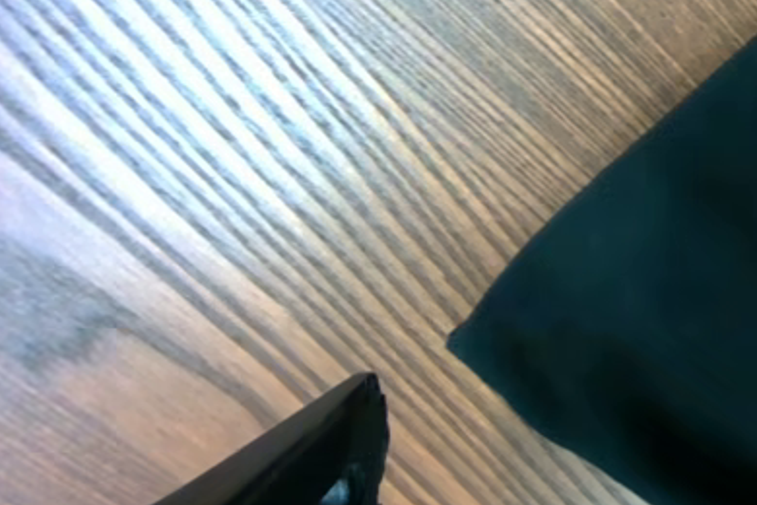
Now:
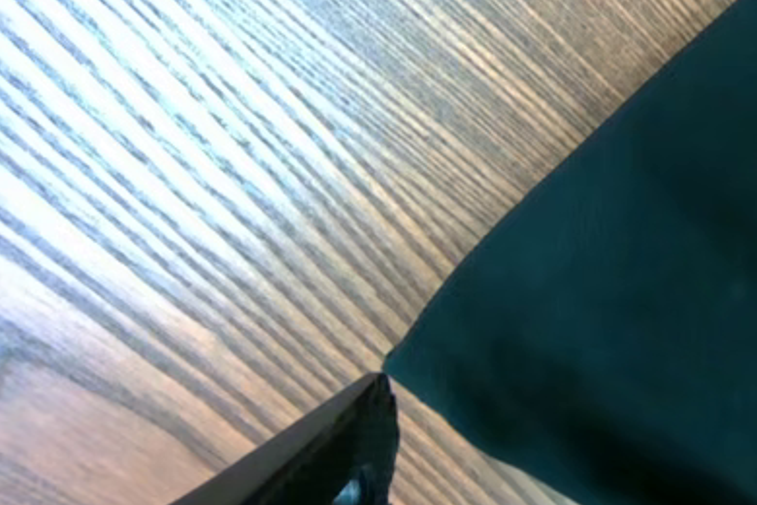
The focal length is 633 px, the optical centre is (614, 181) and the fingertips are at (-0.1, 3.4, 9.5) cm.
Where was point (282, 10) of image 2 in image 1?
out of view
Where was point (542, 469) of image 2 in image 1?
[600, 459]
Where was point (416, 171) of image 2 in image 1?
[488, 157]
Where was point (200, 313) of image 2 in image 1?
[275, 289]
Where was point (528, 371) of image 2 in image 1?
[586, 362]
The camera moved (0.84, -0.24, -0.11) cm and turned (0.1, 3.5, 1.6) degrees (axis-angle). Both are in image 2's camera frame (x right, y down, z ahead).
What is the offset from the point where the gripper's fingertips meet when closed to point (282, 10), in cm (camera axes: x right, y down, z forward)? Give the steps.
In image 1: out of view, so can't triangulate
Depth ≈ 14.8 cm
Right of the camera = (x − centre x) × depth / focal length = (282 − 614) × 14.8 / 633 = -7.8 cm
Down from the camera = (y − centre y) × depth / focal length = (10 − 181) × 14.8 / 633 = -4.0 cm
From the fingertips = (right, down, depth) − fingertips = (-7.8, -4.0, 14.8) − (-0.1, 3.4, 9.5) = (-7.7, -7.4, 5.3) cm
Between the fingers? no
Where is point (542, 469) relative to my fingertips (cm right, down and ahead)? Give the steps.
In image 1: (600, 459)
Lens distortion: small
With the camera's turn undone = (600, 459) rotated by (-0.1, -3.5, -1.6) degrees = (569, 462)
Disparity in x = 569 − 542 = 27 px
Pixels from centre = 569 − 614 = -45 px
Depth = (focal length × move right − pixels from centre × move ahead) / disparity = (633 × 0.84 − (-45) × (-0.11)) / 27 = (531.72 − 4.95) / 27 = 526.77 / 27 = 19.5 cm
Right of the camera = (x − centre x) × depth / focal length = (542 − 614) × 19.5 / 633 = -2.2 cm
Down from the camera = (y − centre y) × depth / focal length = (469 − 181) × 19.5 / 633 = 8.9 cm
From the fingertips = (right, down, depth) − fingertips = (-2.2, 8.9, 19.5) − (-0.1, 3.4, 9.5) = (-2.1, 5.5, 10.0) cm
Between the fingers? no
